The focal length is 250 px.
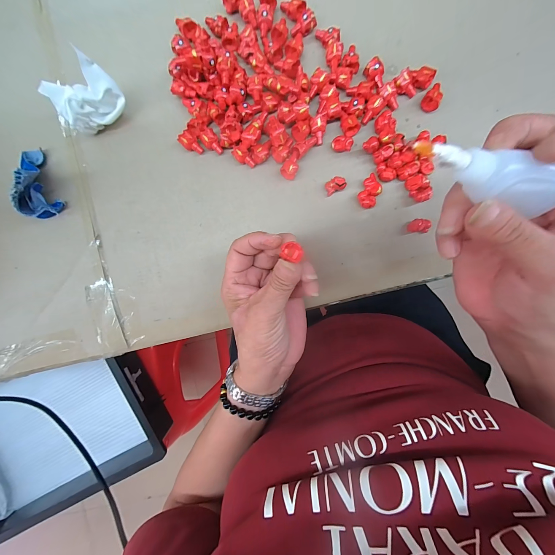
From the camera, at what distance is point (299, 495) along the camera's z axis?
6.44 inches

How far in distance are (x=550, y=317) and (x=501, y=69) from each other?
0.262 metres

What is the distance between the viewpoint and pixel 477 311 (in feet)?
0.600

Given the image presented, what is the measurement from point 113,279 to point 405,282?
0.316 meters

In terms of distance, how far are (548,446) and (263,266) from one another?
23.6 centimetres

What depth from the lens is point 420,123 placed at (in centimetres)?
24.9

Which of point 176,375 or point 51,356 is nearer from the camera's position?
point 51,356

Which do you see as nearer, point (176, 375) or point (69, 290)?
point (69, 290)

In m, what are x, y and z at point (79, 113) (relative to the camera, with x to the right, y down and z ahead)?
(-0.188, -0.156, 0.236)

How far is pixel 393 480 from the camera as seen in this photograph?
156 mm

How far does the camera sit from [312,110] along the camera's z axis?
25.8 cm

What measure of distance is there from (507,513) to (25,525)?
2.489 ft

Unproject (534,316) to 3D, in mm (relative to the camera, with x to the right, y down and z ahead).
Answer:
(152, 23, 147)

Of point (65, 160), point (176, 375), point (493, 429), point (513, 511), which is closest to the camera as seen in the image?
point (513, 511)

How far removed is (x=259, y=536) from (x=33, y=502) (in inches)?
28.02

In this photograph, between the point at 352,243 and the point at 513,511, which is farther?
the point at 352,243

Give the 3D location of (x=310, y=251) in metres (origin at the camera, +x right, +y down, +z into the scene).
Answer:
(0.034, -0.027, 0.259)

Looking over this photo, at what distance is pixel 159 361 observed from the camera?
550 mm

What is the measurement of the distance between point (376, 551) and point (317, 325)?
0.206m

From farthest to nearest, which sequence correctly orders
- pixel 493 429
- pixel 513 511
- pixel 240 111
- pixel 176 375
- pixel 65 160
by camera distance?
pixel 176 375, pixel 65 160, pixel 240 111, pixel 493 429, pixel 513 511

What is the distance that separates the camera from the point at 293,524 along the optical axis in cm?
15.4

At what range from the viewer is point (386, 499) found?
153 millimetres

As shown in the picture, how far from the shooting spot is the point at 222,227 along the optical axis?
0.264m
